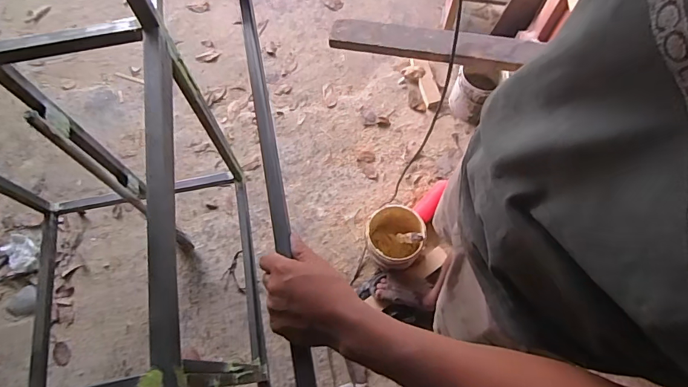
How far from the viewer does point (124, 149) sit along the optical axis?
165.0 cm

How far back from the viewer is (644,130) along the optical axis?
9.10 inches

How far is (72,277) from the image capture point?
1.421m

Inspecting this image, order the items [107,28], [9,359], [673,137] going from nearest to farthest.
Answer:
[673,137] < [107,28] < [9,359]

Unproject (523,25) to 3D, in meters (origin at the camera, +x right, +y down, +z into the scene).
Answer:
(0.645, -0.605, 1.458)

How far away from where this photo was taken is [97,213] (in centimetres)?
152.9

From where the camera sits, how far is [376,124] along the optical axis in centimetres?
166.4

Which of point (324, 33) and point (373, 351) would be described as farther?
point (324, 33)

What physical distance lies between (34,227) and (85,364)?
1.875 feet

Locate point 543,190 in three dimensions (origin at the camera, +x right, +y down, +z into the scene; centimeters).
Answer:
(15.6, -0.2, 31.7)

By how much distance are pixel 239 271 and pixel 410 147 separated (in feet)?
2.627

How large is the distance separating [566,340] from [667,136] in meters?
0.270

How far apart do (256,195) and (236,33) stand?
815 mm

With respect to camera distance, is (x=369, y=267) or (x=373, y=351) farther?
(x=369, y=267)

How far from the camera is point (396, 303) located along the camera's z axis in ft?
4.306

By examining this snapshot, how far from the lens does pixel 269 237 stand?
1.479m

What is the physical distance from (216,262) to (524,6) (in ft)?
4.643

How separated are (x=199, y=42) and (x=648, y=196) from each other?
6.407 feet

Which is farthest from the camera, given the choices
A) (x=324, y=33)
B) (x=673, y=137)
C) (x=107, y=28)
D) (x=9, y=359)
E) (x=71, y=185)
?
(x=324, y=33)

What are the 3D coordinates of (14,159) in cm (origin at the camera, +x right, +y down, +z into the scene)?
(-132.5, -13.5, 163.3)

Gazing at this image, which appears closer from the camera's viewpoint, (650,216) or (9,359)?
(650,216)

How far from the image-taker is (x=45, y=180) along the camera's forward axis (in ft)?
5.193

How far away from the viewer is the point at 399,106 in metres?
1.696
